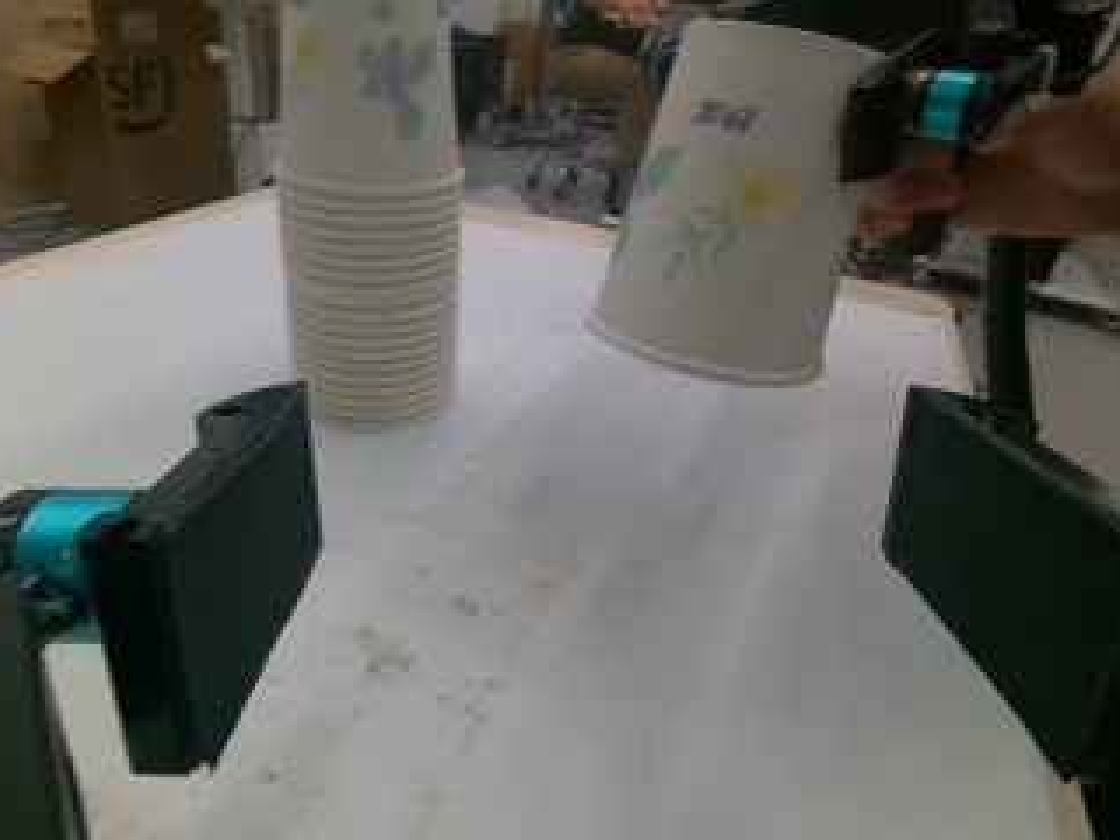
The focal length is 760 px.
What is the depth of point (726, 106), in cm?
18.1
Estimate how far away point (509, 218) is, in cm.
63.3
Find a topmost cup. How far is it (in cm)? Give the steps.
Location: (369, 54)
Edge pixels: (281, 92), (453, 92)
Size in pixels = 453 - 281 = 172 px
Real size ≈ 6.1 cm
Distance from the camera = focal length × real size / size in pixels = 760 × 6.1 / 172 = 27.0 cm
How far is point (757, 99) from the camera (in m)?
0.178
